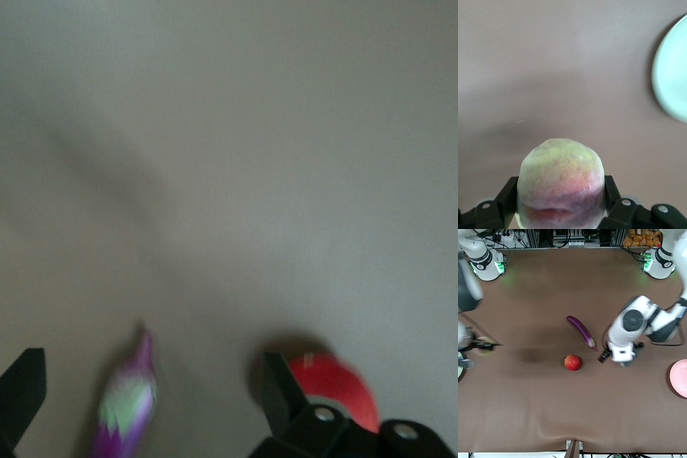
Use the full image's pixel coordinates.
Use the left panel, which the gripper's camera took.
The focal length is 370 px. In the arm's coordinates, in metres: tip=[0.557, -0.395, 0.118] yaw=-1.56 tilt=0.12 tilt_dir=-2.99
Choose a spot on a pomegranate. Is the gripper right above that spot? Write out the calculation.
Pomegranate: at (342, 391)
Going straight down, the gripper lands at: (161, 281)
Offset right in the picture ≈ 0.119 m
Offset up in the picture ≈ -0.060 m
Picture right, in the arm's axes = (cos(yaw), sin(yaw)) = (cos(-1.56), sin(-1.56)) = (0.011, -1.000)
Picture up, in the arm's axes = (-sin(yaw), cos(yaw)) = (1.000, 0.011)
Move = offset right × picture right + offset up × picture up = 0.119 × (0.011, -1.000) + (-0.060) × (1.000, 0.011) = (-0.059, -0.120) m
Target = tip + move = (0.557, -0.395) + (-0.059, -0.120) = (0.498, -0.515) m
Distance to move = √((-0.059)² + (-0.120)²) = 0.134 m
Lined up (within 0.02 m)? 0.134 ≥ 0.02, so no
